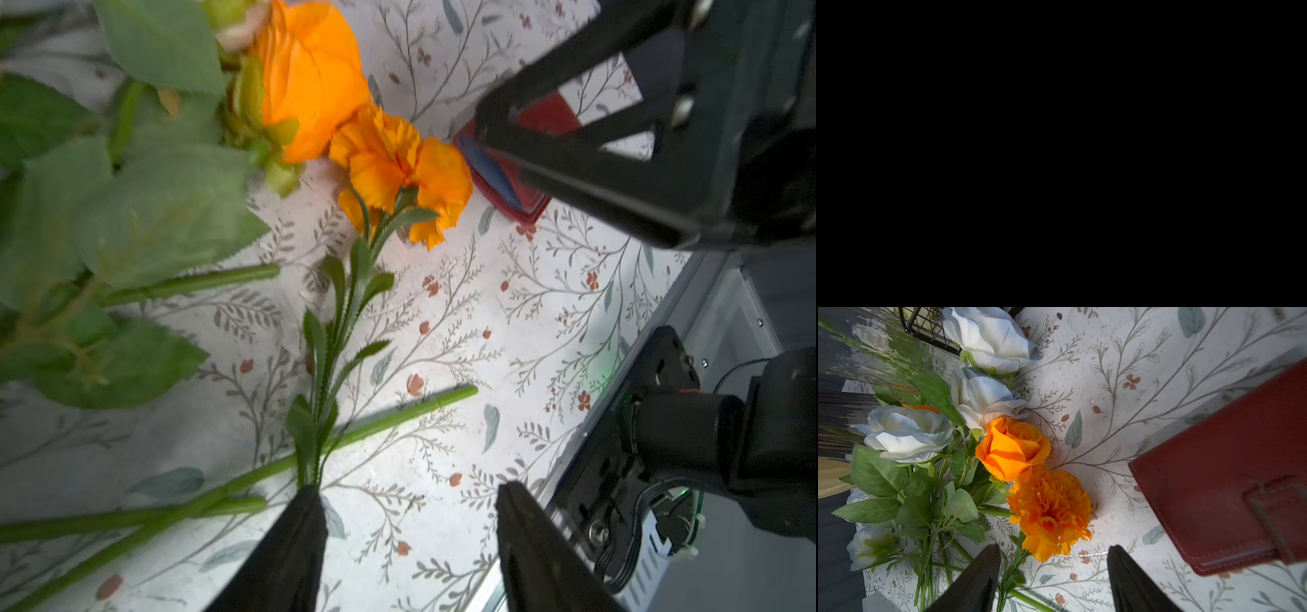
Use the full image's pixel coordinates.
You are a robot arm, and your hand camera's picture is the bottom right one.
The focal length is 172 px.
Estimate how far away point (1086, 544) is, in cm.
16.2
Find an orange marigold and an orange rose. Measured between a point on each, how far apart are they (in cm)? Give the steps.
Orange marigold: at (1051, 511), depth: about 12.9 cm
Orange rose: at (1013, 446), depth: about 13.9 cm
Gap in the image plane: about 5.5 cm
Depth gap = 13.9 - 12.9 = 1.0 cm
Straight-line distance = sqrt(gap in the image plane^2 + depth gap^2) = sqrt(5.5^2 + 1.0^2) = 5.6 cm
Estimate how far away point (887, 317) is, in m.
0.167
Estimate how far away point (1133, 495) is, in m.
0.141
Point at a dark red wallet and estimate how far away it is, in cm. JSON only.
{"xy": [1227, 478], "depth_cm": 9.4}
